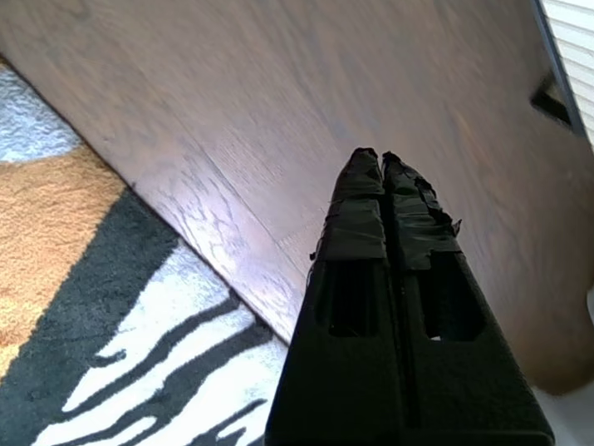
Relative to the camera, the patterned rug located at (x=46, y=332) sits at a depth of 0.676 m.
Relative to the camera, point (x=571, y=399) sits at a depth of 0.860 m.
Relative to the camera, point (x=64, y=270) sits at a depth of 0.642 m.
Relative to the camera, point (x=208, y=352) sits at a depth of 0.733 m.
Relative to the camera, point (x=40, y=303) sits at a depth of 0.656 m.
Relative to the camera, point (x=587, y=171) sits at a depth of 0.693 m.
